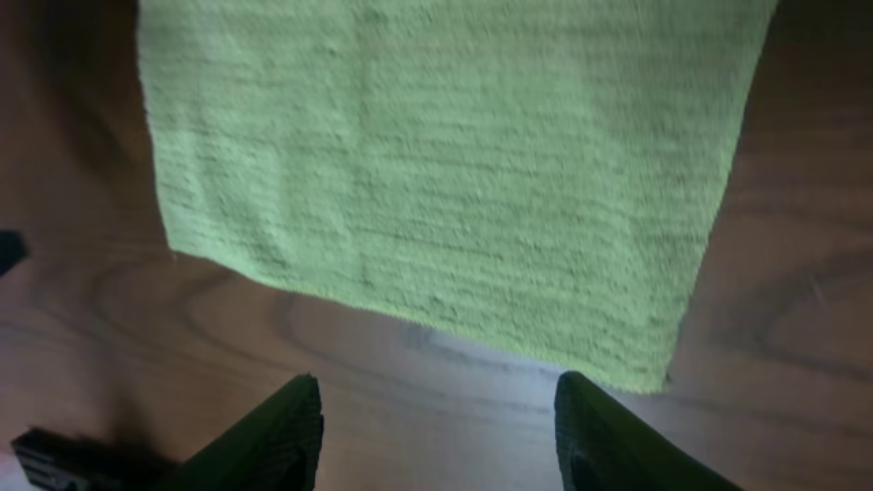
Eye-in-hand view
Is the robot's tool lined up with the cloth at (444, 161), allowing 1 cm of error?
No
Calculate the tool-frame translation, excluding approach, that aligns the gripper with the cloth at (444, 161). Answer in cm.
0.4 cm to the right and 2.3 cm up
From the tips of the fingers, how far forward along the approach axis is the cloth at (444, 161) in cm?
11.9 cm
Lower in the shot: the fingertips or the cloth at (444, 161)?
The fingertips
